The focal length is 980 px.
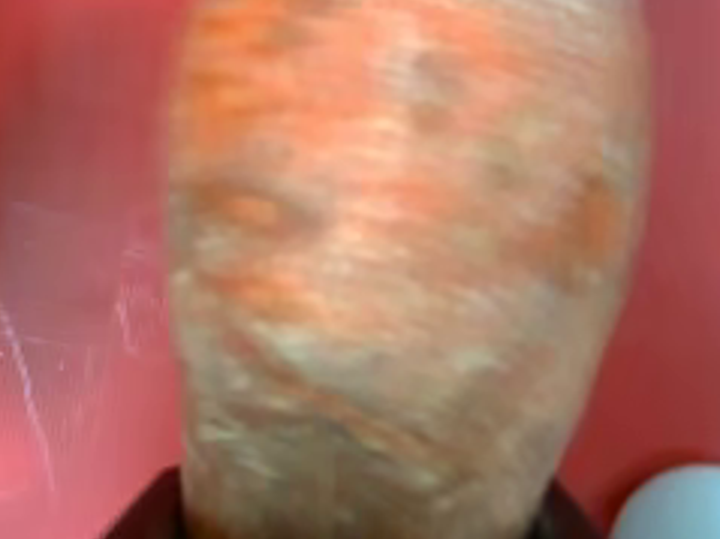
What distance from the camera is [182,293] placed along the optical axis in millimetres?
67

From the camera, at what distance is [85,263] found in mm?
97

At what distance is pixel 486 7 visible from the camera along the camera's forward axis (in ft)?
0.193

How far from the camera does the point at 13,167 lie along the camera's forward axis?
0.095m

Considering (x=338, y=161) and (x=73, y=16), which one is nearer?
(x=338, y=161)

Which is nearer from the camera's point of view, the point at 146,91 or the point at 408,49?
the point at 408,49

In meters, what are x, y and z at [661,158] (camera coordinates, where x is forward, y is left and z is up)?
(0.098, -0.031, 0.011)

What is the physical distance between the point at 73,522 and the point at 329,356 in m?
0.053

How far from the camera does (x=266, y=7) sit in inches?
2.38

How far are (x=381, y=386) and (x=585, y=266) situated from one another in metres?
0.015

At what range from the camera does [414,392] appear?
0.062m

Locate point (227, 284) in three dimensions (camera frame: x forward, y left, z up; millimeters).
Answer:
(63, 9, -1)

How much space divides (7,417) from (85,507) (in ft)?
0.040

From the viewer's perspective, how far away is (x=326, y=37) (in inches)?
2.32

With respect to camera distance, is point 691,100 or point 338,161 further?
point 691,100

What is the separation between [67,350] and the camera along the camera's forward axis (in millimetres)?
99

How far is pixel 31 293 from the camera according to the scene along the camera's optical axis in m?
0.098

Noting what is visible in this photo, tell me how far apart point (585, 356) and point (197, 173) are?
30mm

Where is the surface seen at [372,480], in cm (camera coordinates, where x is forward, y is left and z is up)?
(6.5, -0.1, -1.4)
